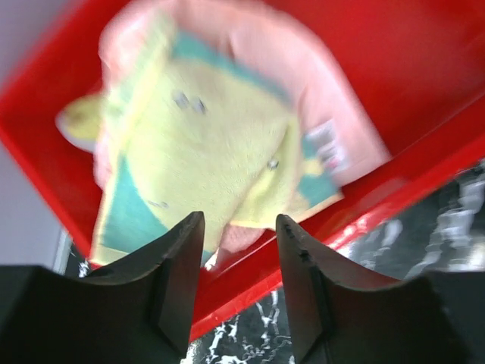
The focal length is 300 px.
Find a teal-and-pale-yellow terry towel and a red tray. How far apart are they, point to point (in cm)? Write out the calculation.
Teal-and-pale-yellow terry towel: pixel (211, 142), depth ≈ 22.9 cm
Red tray: pixel (410, 56), depth ≈ 26.0 cm
Gap across the image ≈ 19.2 cm
Depth gap = 26.0 − 22.9 = 3.1 cm
Straight-line distance = √(gap across the image² + depth gap²) = √(19.2² + 3.1²) = 19.4 cm
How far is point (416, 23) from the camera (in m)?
0.256
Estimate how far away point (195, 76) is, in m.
0.226
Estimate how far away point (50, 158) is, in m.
0.291
